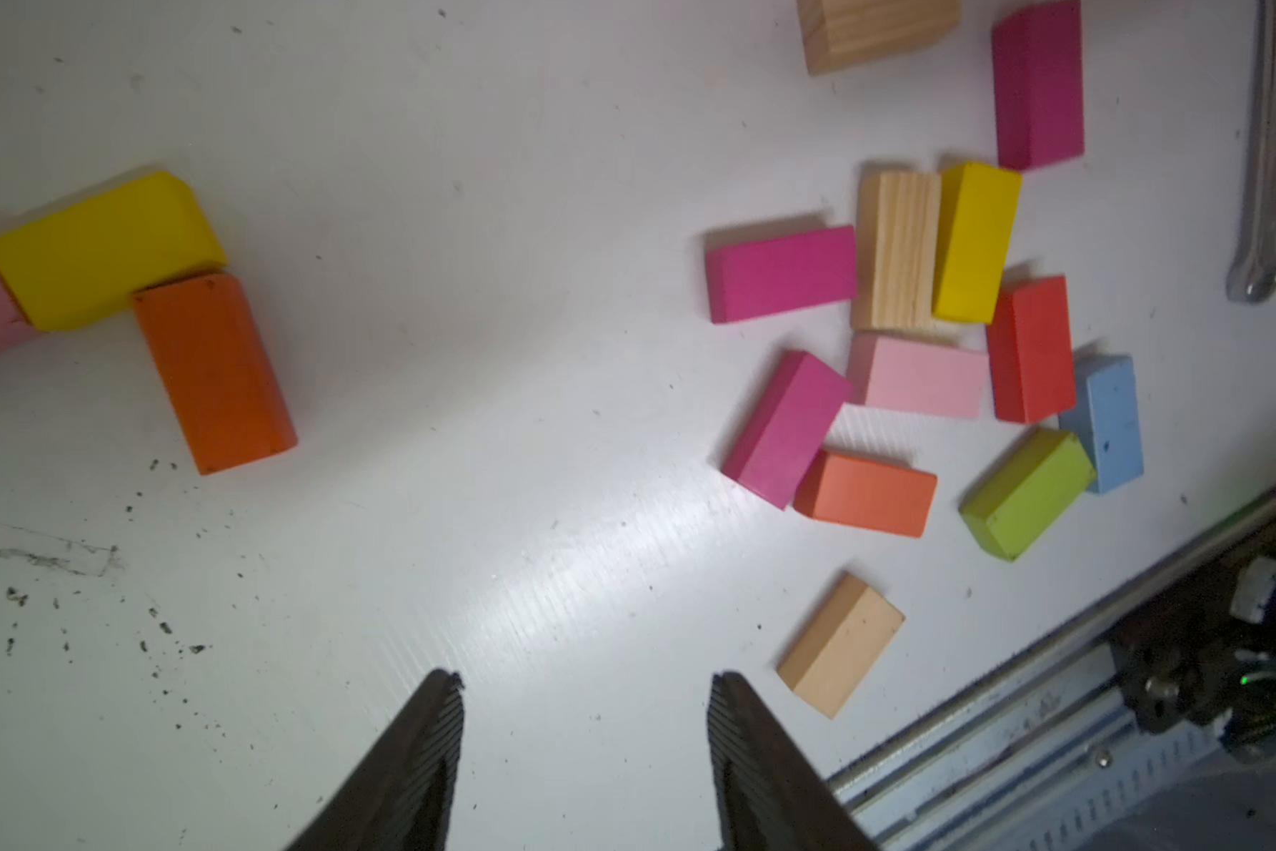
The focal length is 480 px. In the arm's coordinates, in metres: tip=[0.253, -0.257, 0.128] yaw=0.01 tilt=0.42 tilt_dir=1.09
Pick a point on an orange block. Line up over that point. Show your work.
Orange block: at (213, 372)
Where the gripper would land: (534, 523)
Gap right in the image ≈ -0.109 m
Gap up in the image ≈ 0.061 m
Image right, in the arm's axes = (cos(yaw), sin(yaw)) = (cos(0.01), sin(0.01)) = (1.000, 0.010)
Image up, in the arm's axes = (-sin(yaw), cos(yaw)) = (-0.010, 1.000)
Move = gap right × image right + gap up × image up = -0.109 × (1.000, 0.010) + 0.061 × (-0.010, 1.000) = (-0.110, 0.060) m
Goal = tip + move = (0.253, -0.257) + (-0.110, 0.060) = (0.143, -0.197) m
Distance to move = √((-0.110)² + 0.060²) = 0.125 m
Lined up before moving (within 0.02 m)? 0.125 ≥ 0.02, so no
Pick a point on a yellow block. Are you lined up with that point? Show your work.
Yellow block: at (105, 249)
Where the gripper would land: (534, 523)
Gap right in the image ≈ -0.137 m
Gap up in the image ≈ 0.098 m
Image right, in the arm's axes = (cos(yaw), sin(yaw)) = (cos(0.01), sin(0.01)) = (1.000, 0.010)
Image up, in the arm's axes = (-sin(yaw), cos(yaw)) = (-0.010, 1.000)
Move = gap right × image right + gap up × image up = -0.137 × (1.000, 0.010) + 0.098 × (-0.010, 1.000) = (-0.138, 0.097) m
Goal = tip + move = (0.253, -0.257) + (-0.138, 0.097) = (0.115, -0.160) m
Distance to move = √((-0.138)² + 0.097²) = 0.169 m
Lined up (within 0.02 m)? 0.169 ≥ 0.02, so no
